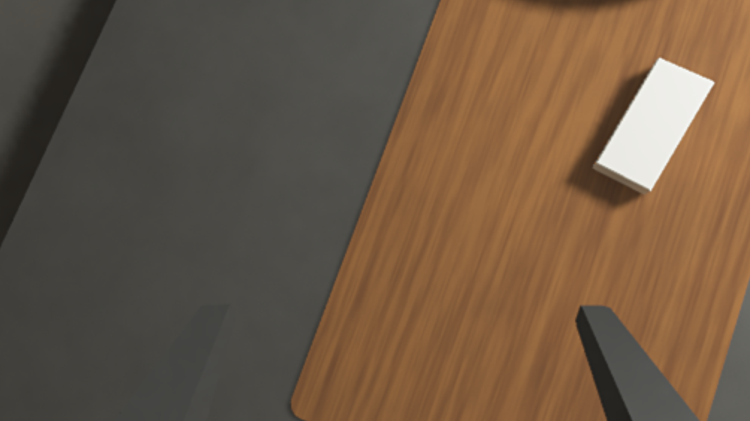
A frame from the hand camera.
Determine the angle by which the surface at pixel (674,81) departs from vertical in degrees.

90

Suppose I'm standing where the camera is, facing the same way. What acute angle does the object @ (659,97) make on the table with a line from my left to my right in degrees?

58

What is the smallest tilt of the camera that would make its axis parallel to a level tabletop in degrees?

73

